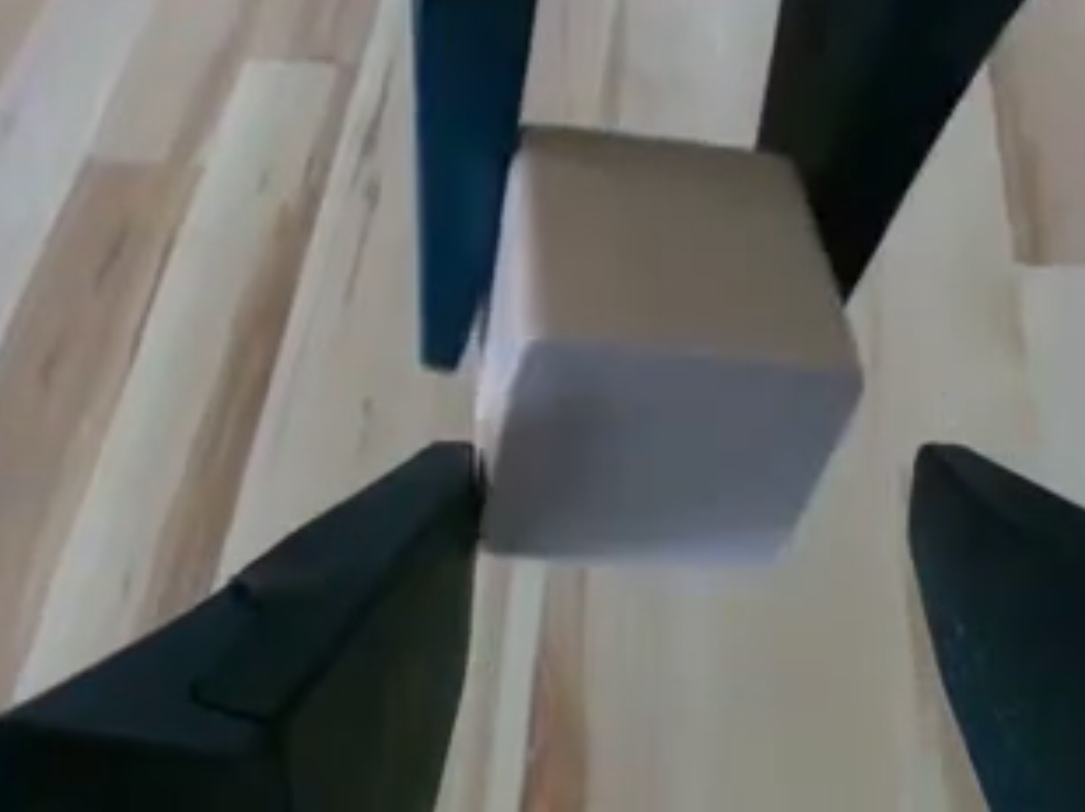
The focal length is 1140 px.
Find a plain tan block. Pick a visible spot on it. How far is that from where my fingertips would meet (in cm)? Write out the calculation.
Where the fingertips would meet: at (717, 502), depth ≈ 11.0 cm
Plain tan block: at (670, 369), depth ≈ 9.2 cm
Forward = object depth - fingertip depth = 9.2 - 11.0 = -1.8 cm
Right of the fingertips ≈ -0.5 cm
Down from the fingertips ≈ -1.4 cm
Distance = √(forward² + right² + down²) = √((-1.8)² + (-0.5)² + (-1.4)²) = 2.3 cm
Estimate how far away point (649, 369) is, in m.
0.092
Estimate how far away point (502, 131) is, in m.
0.107
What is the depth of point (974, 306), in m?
0.341
